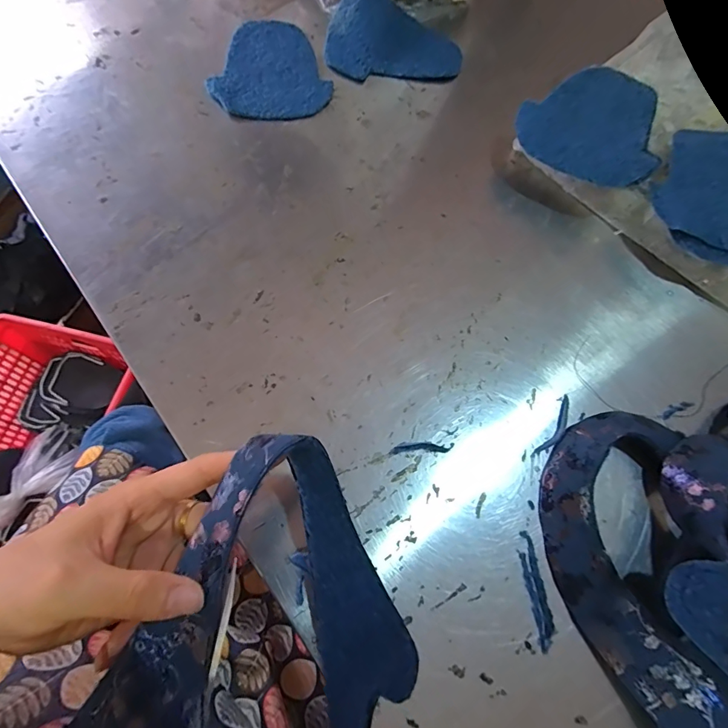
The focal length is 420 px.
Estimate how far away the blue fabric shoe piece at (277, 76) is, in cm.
45.5
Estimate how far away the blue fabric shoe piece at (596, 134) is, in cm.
39.9
